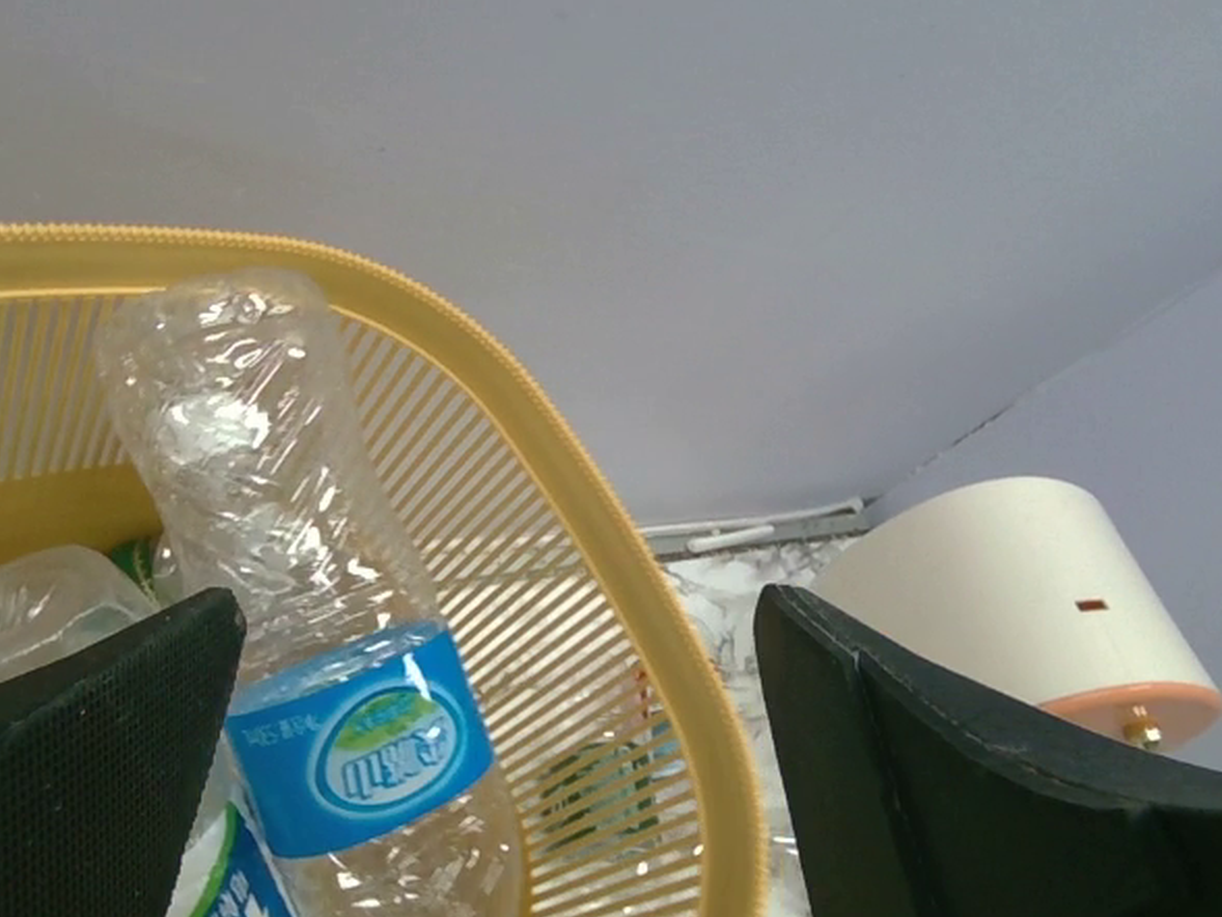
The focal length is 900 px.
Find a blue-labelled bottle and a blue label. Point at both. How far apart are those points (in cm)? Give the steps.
Blue-labelled bottle: at (386, 822), depth ~ 21.6 cm
Blue label: at (364, 752), depth ~ 21.5 cm
Offset in the image plane ~ 1.8 cm
Depth offset = 21.6 - 21.5 = 0.1 cm
Distance = sqrt(offset in the image plane**2 + depth offset**2) = sqrt(1.8**2 + 0.1**2) = 1.8 cm
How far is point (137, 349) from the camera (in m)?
0.233
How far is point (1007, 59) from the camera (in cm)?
39.6
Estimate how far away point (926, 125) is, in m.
0.417
